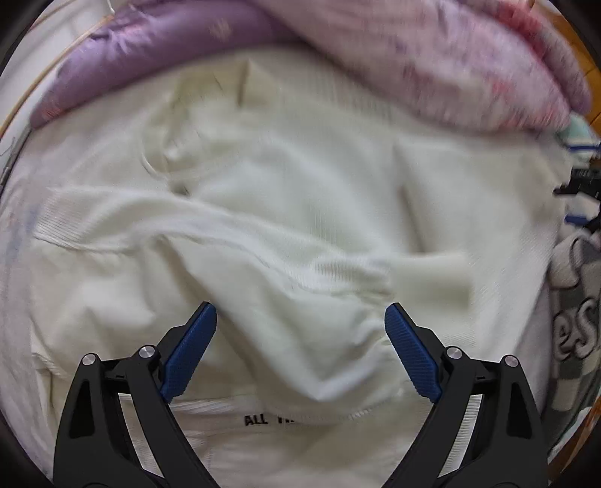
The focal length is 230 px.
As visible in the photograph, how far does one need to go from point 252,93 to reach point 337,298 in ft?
0.715

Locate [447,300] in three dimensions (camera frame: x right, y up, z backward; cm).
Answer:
(10.9, -4.3, -14.2)

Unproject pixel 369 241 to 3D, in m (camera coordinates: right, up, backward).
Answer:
(0.049, 0.000, -0.158)

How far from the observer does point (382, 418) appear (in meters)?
0.116

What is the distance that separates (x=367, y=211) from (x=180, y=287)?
14.3cm

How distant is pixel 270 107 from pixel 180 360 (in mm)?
219

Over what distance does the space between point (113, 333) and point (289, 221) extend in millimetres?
161

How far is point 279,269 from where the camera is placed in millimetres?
139

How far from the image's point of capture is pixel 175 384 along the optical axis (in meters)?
0.062

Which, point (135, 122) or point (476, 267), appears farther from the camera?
point (135, 122)

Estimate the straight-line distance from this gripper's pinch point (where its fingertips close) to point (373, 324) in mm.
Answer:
48

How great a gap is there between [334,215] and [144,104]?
280 millimetres

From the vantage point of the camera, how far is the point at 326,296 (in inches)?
5.33

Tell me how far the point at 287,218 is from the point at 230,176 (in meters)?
0.059

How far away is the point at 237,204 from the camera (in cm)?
16.4

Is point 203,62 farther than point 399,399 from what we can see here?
Yes

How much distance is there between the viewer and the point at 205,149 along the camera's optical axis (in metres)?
0.179

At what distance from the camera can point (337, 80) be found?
217 mm

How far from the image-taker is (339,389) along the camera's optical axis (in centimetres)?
11.9

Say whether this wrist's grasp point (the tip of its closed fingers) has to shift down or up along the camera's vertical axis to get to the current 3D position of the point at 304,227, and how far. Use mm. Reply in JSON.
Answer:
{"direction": "up", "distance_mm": 45}

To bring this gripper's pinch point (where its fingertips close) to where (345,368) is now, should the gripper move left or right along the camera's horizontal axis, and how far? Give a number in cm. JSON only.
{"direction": "right", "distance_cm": 2.7}

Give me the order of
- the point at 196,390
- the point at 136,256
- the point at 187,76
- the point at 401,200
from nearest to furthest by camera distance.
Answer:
the point at 196,390 < the point at 136,256 < the point at 401,200 < the point at 187,76

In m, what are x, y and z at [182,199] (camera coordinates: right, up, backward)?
(-0.092, 0.034, -0.161)

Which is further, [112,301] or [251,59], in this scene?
[251,59]

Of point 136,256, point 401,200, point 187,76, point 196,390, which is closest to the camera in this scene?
point 196,390

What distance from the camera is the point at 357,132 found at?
0.190 meters

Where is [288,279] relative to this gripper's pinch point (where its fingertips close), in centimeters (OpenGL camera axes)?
(-0.7, 1.3, -0.6)
